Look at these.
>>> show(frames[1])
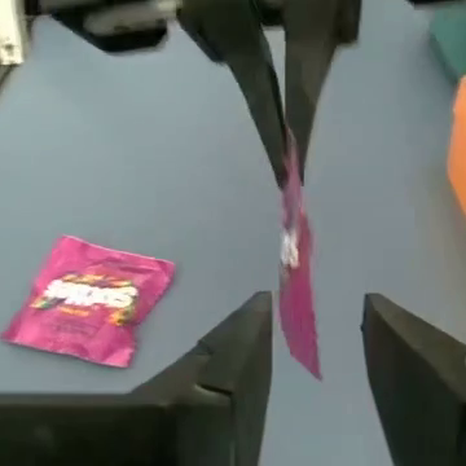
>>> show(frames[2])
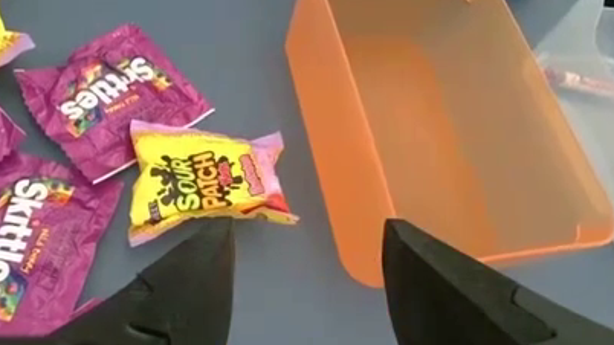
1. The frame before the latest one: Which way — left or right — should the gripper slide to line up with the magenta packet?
left
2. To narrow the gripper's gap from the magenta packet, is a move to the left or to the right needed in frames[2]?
left
